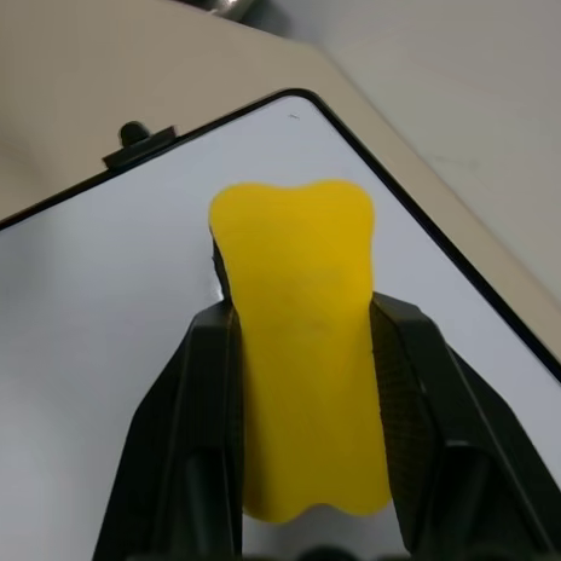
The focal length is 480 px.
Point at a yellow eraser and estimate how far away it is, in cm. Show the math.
Location: (294, 246)
Endpoints: (289, 188), (308, 507)
Size in pixels = √((308 - 289)² + (507 - 188)²) = 320 px
Actual size ≈ 6.5 cm
Distance from the camera = focal length · actual size / size in pixels = 480 · 6.5 / 320 = 9.8 cm
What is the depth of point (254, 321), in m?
0.094
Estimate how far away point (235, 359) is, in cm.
8.1
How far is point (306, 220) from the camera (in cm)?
10.4
